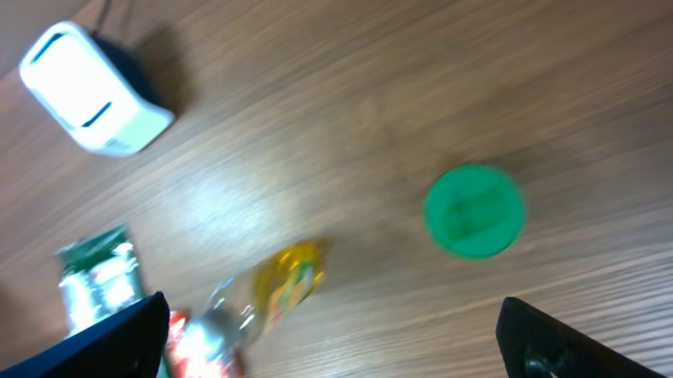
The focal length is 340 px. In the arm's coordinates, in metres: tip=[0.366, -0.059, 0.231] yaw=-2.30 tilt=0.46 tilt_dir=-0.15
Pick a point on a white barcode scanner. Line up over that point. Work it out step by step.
White barcode scanner: at (82, 78)
Going straight down, the gripper lands at: (400, 213)
Offset right in the picture ≈ -0.324 m
Offset up in the picture ≈ 0.137 m
Picture right, in the arm's axes = (cos(yaw), sin(yaw)) = (cos(-2.30), sin(-2.30)) = (-0.666, -0.746)
Picture up, in the arm's axes = (-sin(yaw), cos(yaw)) = (0.746, -0.666)
Move = offset right × picture right + offset up × picture up = -0.324 × (-0.666, -0.746) + 0.137 × (0.746, -0.666) = (0.318, 0.150) m
Target = tip + move = (0.366, -0.059) + (0.318, 0.150) = (0.684, 0.091) m
Length of the move = √(0.318² + 0.150²) = 0.352 m
Lined up already (within 0.02 m)? 0.352 ≥ 0.02, so no
